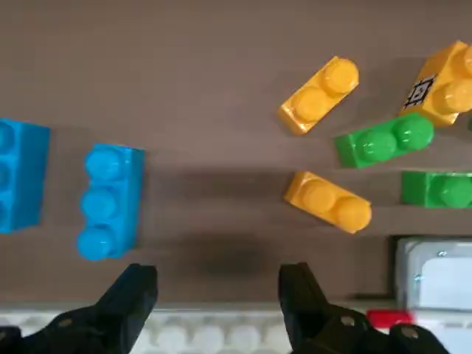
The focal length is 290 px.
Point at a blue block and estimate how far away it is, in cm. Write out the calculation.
Position in the image: (113, 166)
Opposite edges: (104, 257), (116, 145)
Apparent size = √((116 - 104)² + (257 - 145)²) = 113 px
Physical size ≈ 8.9 cm
Distance from the camera = focal length × physical size / apparent size = 290 × 8.9 / 113 = 22.8 cm
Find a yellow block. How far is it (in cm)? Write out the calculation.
Position in the image: (315, 99)
Opposite edges: (287, 124), (353, 63)
Apparent size = √((353 - 287)² + (124 - 63)²) = 90 px
Physical size ≈ 6.9 cm
Distance from the camera = focal length × physical size / apparent size = 290 × 6.9 / 90 = 22.2 cm
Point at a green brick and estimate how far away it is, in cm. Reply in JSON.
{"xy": [408, 133], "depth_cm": 22.3}
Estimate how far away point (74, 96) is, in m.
0.268
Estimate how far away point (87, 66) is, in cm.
26.7
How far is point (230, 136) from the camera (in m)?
0.273
